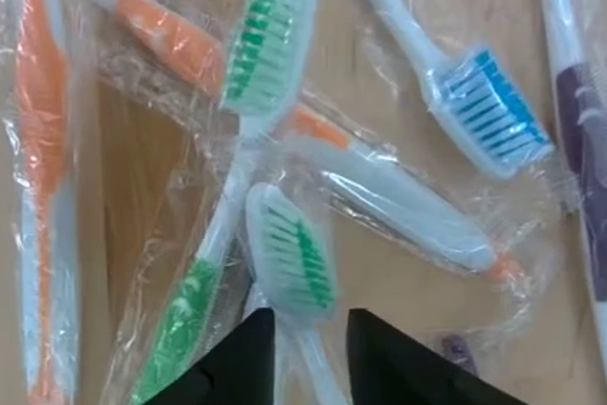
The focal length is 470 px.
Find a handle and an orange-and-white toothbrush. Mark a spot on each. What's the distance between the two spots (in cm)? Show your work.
Handle: at (183, 322), depth ≈ 11.5 cm
Orange-and-white toothbrush: at (49, 275), depth ≈ 11.8 cm
Difference in the image plane ≈ 3.7 cm
Depth difference = 11.8 - 11.5 = 0.3 cm
Straight-line distance = √(difference in the image plane² + depth difference²) = √(3.7² + 0.3²) = 3.7 cm
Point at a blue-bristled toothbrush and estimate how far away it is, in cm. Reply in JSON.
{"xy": [473, 96], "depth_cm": 10.2}
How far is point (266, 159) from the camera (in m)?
0.11
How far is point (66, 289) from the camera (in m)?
0.12
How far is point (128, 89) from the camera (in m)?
0.11
